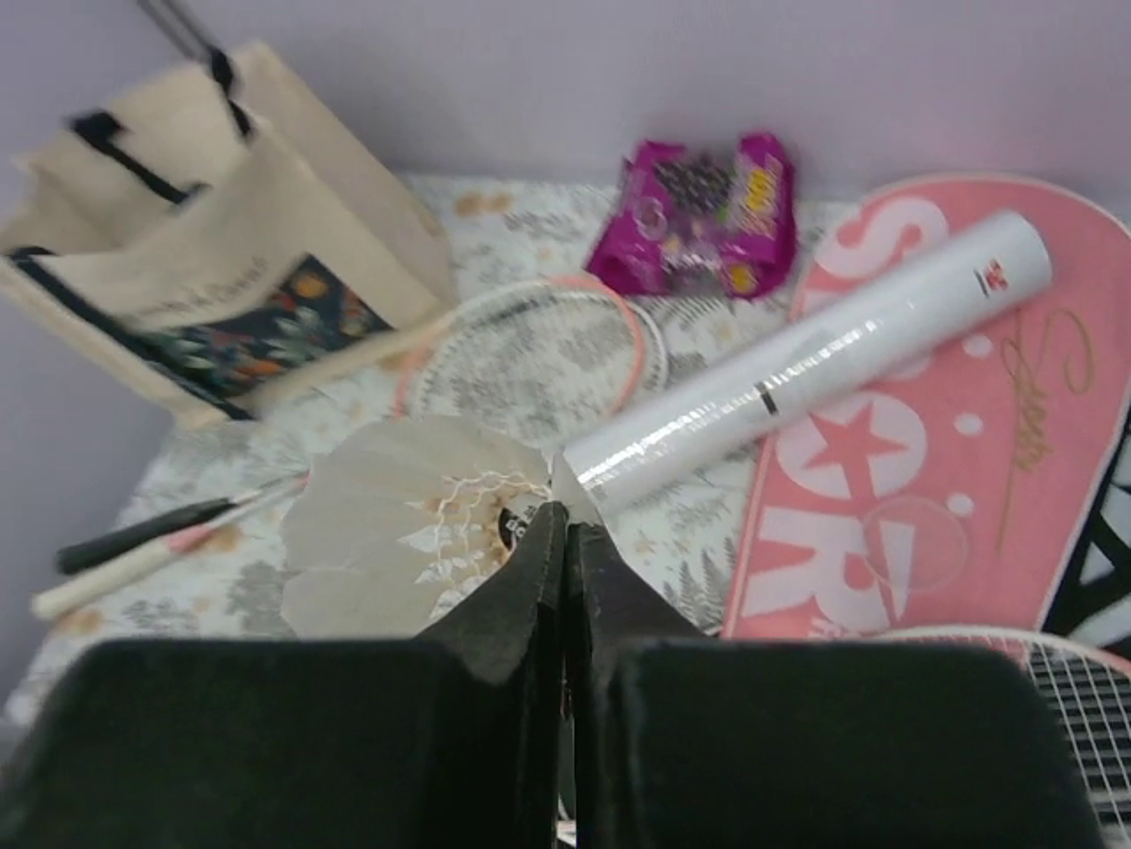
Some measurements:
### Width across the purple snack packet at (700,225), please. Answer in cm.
Around 15.3 centimetres across.

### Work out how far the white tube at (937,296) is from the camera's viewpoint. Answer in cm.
Maybe 47.5 centimetres.

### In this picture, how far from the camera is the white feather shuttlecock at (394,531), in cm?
Its depth is about 16.4 centimetres.

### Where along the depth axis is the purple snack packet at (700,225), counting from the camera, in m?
Somewhere near 0.580 metres.

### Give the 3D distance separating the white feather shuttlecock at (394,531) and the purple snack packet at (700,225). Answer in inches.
About 19.0 inches.

